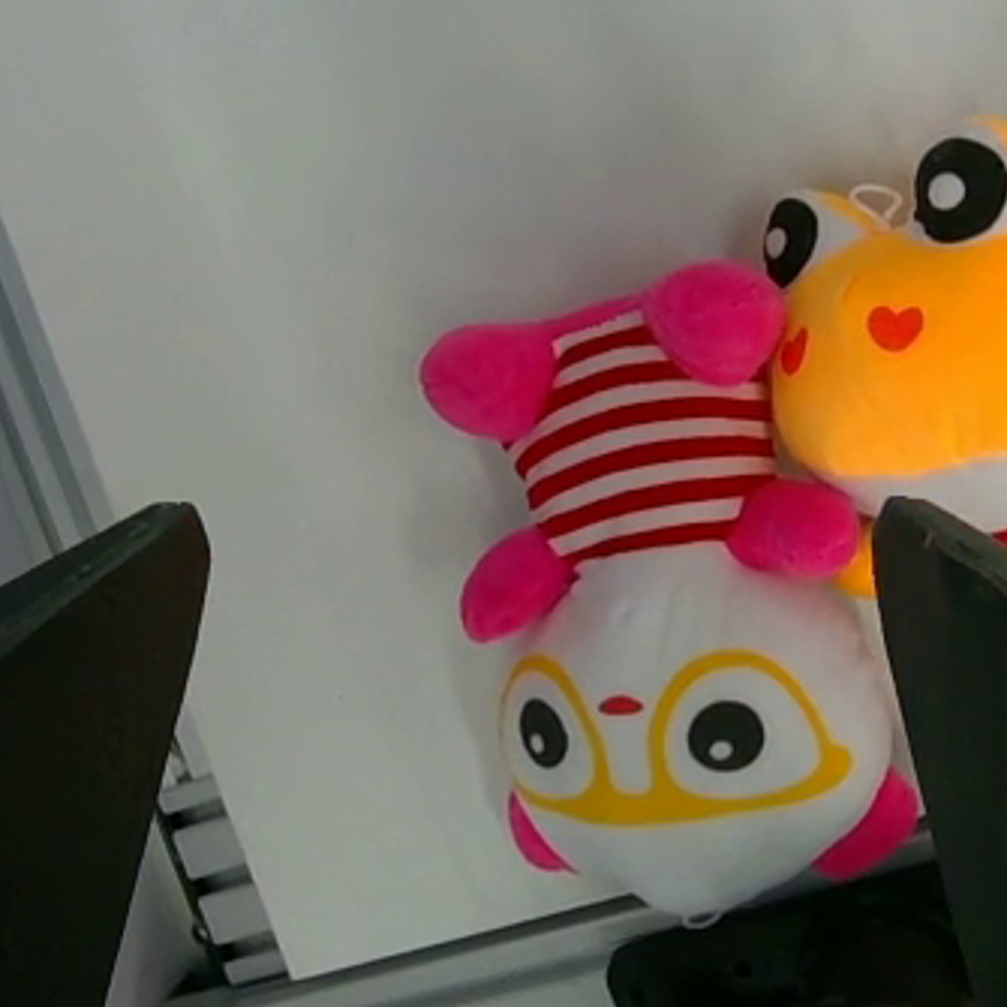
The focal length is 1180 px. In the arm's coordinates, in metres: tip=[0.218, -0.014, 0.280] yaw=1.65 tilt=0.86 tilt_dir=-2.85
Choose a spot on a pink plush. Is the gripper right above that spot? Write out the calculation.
Pink plush: pixel (626, 407)
Spot straight below the gripper: (711, 421)
Gap right in the picture ≈ -0.026 m
Gap up in the picture ≈ 0.005 m
Picture right, in the arm's axes = (cos(yaw), sin(yaw)) = (cos(1.65), sin(1.65)) = (-0.079, 0.997)
Picture up, in the arm's axes = (-sin(yaw), cos(yaw)) = (-0.997, -0.079)
Move = gap right · picture right + gap up · picture up = -0.026 · (-0.079, 0.997) + 0.005 · (-0.997, -0.079) = (-0.003, -0.026) m
New position = tip + move = (0.218, -0.014) + (-0.003, -0.026) = (0.215, -0.040) m
Length of the move = √((-0.003)² + (-0.026)²) = 0.026 m
Lined up (within 0.02 m)? 0.026 ≥ 0.02, so no
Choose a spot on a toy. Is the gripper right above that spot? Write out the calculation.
Toy: pixel (963, 371)
Spot straight below the gripper: (711, 421)
Gap right in the picture ≈ 0.068 m
Gap up in the picture ≈ 0.017 m
Picture right, in the arm's axes = (cos(yaw), sin(yaw)) = (cos(1.65), sin(1.65)) = (-0.079, 0.997)
Picture up, in the arm's axes = (-sin(yaw), cos(yaw)) = (-0.997, -0.079)
Move = gap right · picture right + gap up · picture up = 0.068 · (-0.079, 0.997) + 0.017 · (-0.997, -0.079) = (-0.022, 0.066) m
New position = tip + move = (0.218, -0.014) + (-0.022, 0.066) = (0.196, 0.052) m
Length of the move = √((-0.022)² + 0.066²) = 0.070 m
Lined up (within 0.02 m)? 0.070 ≥ 0.02, so no
